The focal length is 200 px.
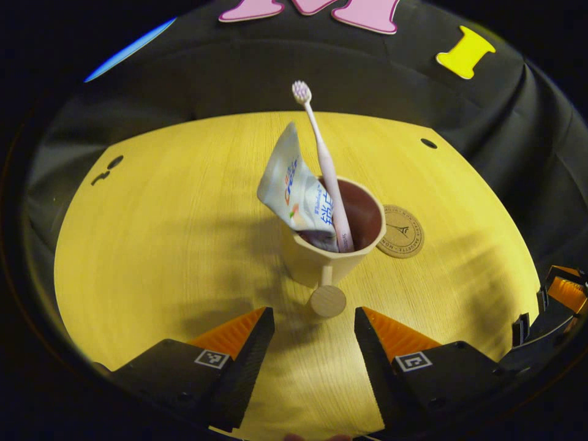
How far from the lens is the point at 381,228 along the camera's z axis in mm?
130

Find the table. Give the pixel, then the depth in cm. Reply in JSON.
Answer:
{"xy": [171, 244], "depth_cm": 21.7}

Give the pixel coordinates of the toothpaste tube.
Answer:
[294,190]

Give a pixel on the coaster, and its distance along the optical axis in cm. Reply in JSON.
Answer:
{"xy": [401, 231], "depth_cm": 24.3}

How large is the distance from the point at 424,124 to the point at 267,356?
0.73 metres

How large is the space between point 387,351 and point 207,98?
537 millimetres

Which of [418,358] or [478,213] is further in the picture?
[478,213]

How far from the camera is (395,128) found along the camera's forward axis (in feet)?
1.42

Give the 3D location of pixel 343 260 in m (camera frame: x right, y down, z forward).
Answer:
(0.032, 0.029, 0.121)

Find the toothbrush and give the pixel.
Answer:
(324, 163)

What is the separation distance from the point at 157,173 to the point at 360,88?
484 millimetres

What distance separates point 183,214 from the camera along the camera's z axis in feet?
0.80

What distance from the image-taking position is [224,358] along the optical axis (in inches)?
2.57

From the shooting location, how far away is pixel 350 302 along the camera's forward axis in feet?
0.61

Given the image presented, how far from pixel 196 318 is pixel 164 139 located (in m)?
0.44

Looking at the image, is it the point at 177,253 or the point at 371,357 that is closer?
the point at 371,357

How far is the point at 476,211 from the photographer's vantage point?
28.2 cm

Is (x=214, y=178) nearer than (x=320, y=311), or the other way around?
(x=320, y=311)

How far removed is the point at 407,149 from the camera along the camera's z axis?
1.235ft

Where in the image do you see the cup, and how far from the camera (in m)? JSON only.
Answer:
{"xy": [318, 263], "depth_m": 0.130}

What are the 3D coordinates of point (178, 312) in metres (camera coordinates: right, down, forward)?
(-0.134, 0.113, 0.170)

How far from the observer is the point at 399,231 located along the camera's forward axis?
24.3 centimetres
